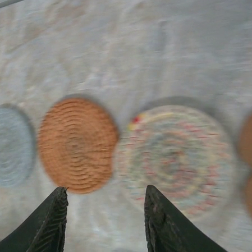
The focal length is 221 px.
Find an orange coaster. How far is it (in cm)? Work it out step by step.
Position in the image: (77, 144)
Opposite edges: (68, 189), (86, 98)
Apparent size = sqrt((86 - 68)**2 + (189 - 98)**2) = 93 px
Real size ~ 10.5 cm
Depth = focal length * real size / apparent size = 221 * 10.5 / 93 = 25.0 cm
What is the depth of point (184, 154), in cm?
19.3
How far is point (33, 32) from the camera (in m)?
0.285
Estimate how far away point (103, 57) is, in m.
0.238
